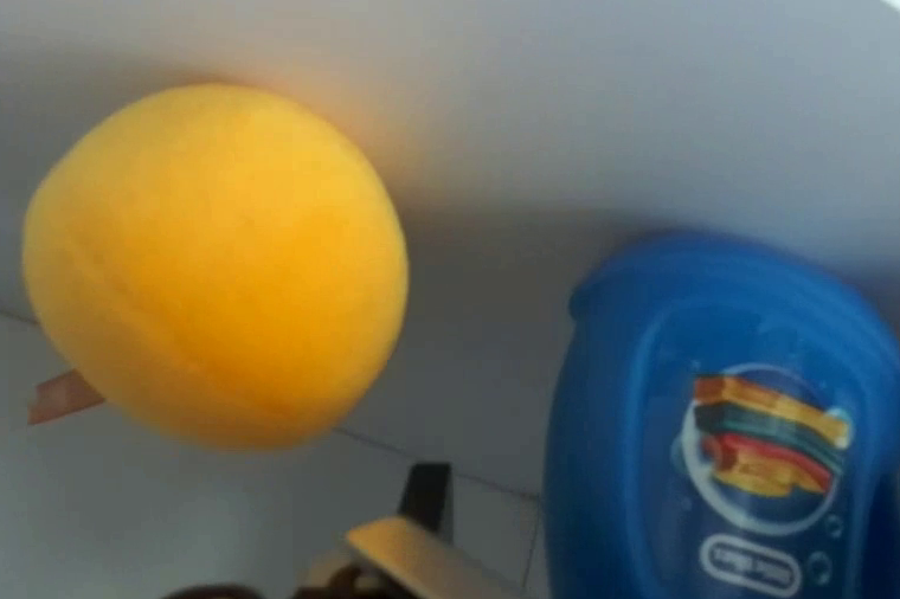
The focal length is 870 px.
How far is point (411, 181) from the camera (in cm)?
17.4
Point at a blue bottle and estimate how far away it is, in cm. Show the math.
Location: (733, 438)
Opposite edges: (547, 452), (899, 468)
Apparent size = √((899 - 547)² + (468 - 452)²) = 352 px
Actual size ≈ 6.4 cm
Depth = focal length × actual size / apparent size = 870 × 6.4 / 352 = 15.8 cm
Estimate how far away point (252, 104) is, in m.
0.149
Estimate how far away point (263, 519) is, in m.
0.319
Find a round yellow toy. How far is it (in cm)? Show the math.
Location: (217, 266)
Opposite edges: (70, 151), (374, 379)
Apparent size = √((374 - 70)² + (379 - 151)²) = 380 px
Actual size ≈ 6.3 cm
Depth = focal length × actual size / apparent size = 870 × 6.3 / 380 = 14.4 cm
